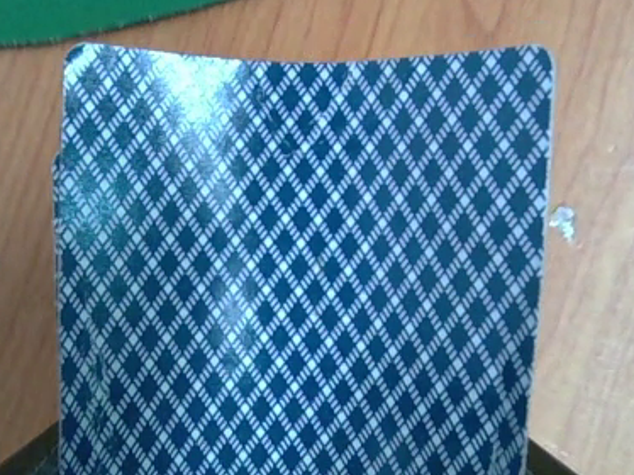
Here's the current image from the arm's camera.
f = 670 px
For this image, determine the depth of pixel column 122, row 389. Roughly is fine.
About 0.08 m.
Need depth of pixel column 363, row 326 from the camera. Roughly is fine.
About 0.08 m.
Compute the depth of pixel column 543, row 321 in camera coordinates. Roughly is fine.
About 0.14 m.
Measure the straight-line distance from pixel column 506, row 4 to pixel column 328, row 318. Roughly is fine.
About 0.10 m.
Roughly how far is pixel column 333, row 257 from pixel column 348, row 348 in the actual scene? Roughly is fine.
About 0.01 m.
